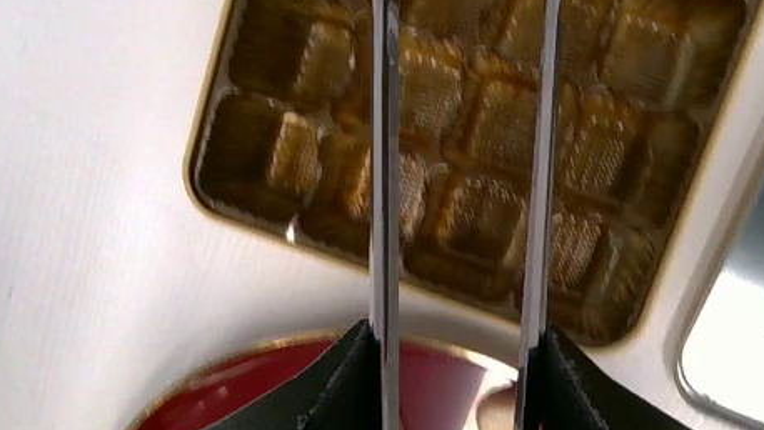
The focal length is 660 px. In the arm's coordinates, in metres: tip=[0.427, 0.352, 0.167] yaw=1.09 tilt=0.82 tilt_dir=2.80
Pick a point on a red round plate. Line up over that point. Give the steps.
Red round plate: at (444, 380)
Where the gripper would land: (498, 292)
Offset right in the picture ≈ -0.028 m
Offset up in the picture ≈ -0.045 m
Picture right, in the arm's axes = (cos(yaw), sin(yaw)) = (cos(1.09), sin(1.09)) = (0.462, 0.887)
Picture up, in the arm's axes = (-sin(yaw), cos(yaw)) = (-0.887, 0.462)
Move = offset right × picture right + offset up × picture up = -0.028 × (0.462, 0.887) + (-0.045) × (-0.887, 0.462) = (0.027, -0.046) m
New position = tip + move = (0.427, 0.352) + (0.027, -0.046) = (0.454, 0.306) m
Distance to move = √(0.027² + (-0.046)²) = 0.053 m
Already lined up (within 0.02 m)? 0.053 ≥ 0.02, so no
